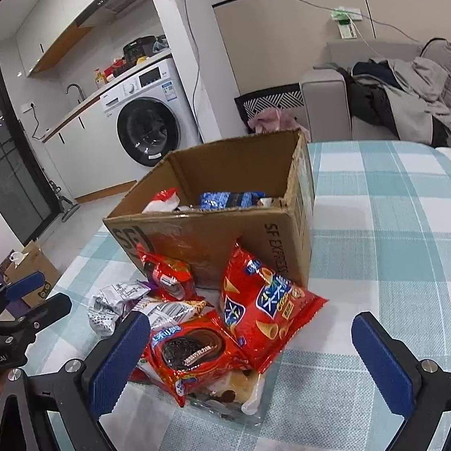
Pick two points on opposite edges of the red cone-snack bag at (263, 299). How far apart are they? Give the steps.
Actual size ~ 5.8 cm
Edges: (236, 342), (279, 275)
Apparent size = sqrt((279 - 236)**2 + (342 - 275)**2) = 80 px
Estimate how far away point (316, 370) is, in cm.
16.8
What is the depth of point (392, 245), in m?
0.235
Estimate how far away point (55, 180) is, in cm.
195.5
